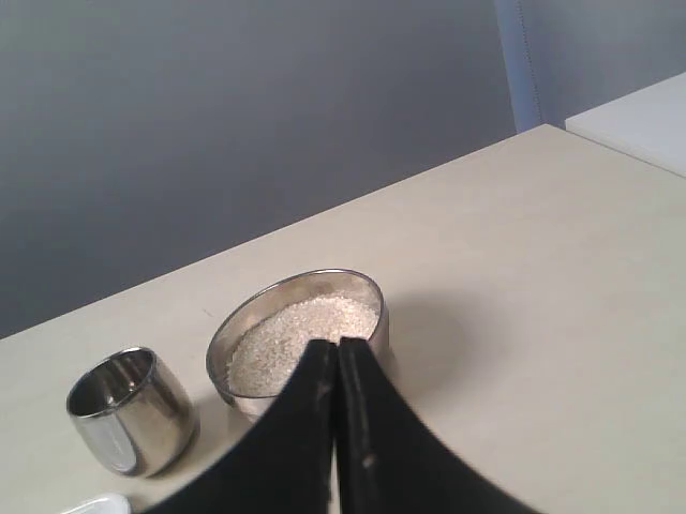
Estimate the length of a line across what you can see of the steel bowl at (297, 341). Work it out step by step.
True span ≈ 13.5 cm
Edges: (211, 379), (381, 291)
Apparent span = sqrt((381 - 211)^2 + (379 - 291)^2) = 191 px
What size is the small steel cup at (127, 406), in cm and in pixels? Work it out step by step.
True span ≈ 9.4 cm
Edges: (97, 365), (170, 465)
Apparent span = sqrt((170 - 97)^2 + (465 - 365)^2) = 124 px
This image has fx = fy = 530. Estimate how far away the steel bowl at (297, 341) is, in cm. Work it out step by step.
Depth = focal length * true span / apparent span = 530 * 13.5 / 191 = 37.5 cm
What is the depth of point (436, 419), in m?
0.352
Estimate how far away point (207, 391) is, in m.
0.455
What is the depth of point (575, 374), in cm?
34.8
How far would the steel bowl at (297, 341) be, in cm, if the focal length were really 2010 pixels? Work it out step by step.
Depth = focal length * true span / apparent span = 2010 * 13.5 / 191 = 142.1 cm
